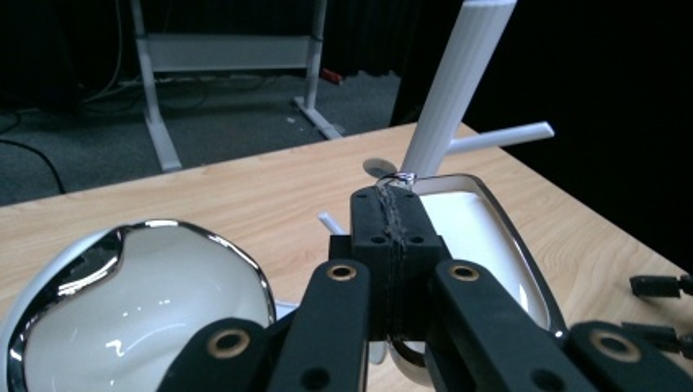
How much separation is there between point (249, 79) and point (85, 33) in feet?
2.678

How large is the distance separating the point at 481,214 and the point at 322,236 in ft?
0.856

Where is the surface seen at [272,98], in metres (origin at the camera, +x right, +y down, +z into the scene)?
(-0.421, -0.551, 2.000)

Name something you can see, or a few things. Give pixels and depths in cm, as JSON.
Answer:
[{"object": "peg", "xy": [502, 138], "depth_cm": 17.4}]

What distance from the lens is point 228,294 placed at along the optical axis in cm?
25.2

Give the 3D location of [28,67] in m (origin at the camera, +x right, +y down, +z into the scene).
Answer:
(-1.075, -0.435, 1.191)

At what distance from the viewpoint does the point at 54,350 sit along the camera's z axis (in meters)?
0.190

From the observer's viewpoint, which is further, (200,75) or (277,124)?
(200,75)

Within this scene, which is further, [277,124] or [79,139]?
[277,124]

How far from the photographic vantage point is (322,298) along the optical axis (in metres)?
0.064

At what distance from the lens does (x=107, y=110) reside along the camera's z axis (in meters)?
1.643

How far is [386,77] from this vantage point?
267.0cm

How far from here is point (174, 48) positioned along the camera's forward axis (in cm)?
144.4

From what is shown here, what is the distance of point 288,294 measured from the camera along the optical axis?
0.321 metres

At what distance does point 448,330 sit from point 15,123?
199.4 centimetres

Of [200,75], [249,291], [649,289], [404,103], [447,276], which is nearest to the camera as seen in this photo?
[447,276]

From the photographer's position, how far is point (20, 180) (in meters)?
1.236

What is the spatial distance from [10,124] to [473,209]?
1.952m
